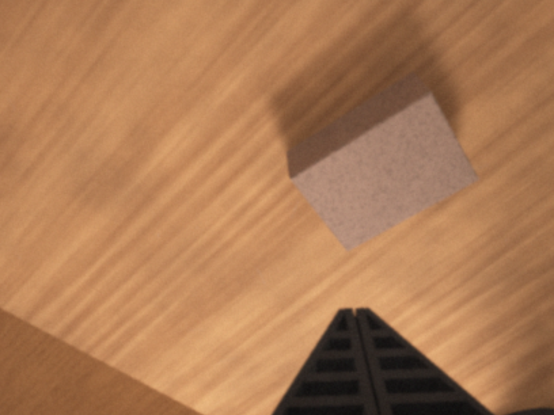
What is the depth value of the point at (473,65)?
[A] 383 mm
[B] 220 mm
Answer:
B
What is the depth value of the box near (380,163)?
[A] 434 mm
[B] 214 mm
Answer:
B
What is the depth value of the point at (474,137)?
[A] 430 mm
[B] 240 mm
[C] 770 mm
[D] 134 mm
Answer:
B
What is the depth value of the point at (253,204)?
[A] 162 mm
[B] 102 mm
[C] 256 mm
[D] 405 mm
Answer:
C
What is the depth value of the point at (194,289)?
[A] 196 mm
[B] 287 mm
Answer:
B
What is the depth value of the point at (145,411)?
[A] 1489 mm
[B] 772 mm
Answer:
A
